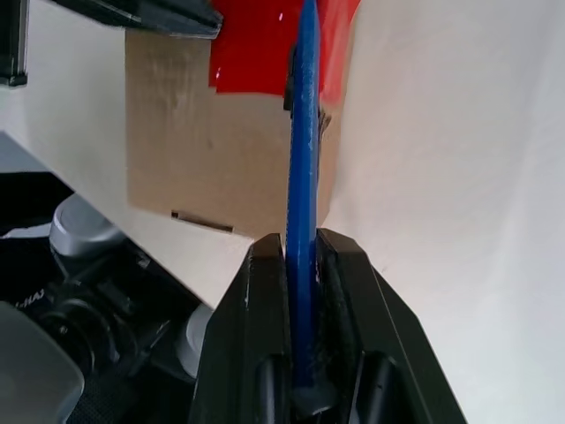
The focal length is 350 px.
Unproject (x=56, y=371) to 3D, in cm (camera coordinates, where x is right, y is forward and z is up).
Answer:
(-16.4, 26.0, -12.3)

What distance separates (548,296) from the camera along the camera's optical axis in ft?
0.602

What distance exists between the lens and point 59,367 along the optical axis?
10.32 inches

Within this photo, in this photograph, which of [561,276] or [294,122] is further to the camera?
[561,276]

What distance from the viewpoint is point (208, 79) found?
5.55 inches

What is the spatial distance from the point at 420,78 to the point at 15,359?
323mm

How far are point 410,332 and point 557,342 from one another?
190 millimetres

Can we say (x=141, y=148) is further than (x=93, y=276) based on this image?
No

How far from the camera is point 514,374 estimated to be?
0.660 ft

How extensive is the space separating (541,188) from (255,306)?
0.177m

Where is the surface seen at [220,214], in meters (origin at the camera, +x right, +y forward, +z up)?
(-0.024, 0.154, -0.002)

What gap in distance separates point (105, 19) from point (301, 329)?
123mm

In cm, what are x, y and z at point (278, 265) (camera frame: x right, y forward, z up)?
(0.1, 7.4, -1.2)

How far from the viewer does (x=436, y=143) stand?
0.183 metres

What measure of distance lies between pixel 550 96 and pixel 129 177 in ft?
0.660

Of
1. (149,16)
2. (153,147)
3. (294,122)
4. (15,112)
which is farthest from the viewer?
(15,112)

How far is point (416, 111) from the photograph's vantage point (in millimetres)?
182

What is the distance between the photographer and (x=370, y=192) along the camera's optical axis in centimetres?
20.0

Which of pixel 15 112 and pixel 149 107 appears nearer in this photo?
pixel 149 107

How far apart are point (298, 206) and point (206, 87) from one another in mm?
87

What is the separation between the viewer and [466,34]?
166 mm

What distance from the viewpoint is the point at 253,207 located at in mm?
149

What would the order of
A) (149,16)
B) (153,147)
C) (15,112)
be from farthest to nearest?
(15,112) → (153,147) → (149,16)
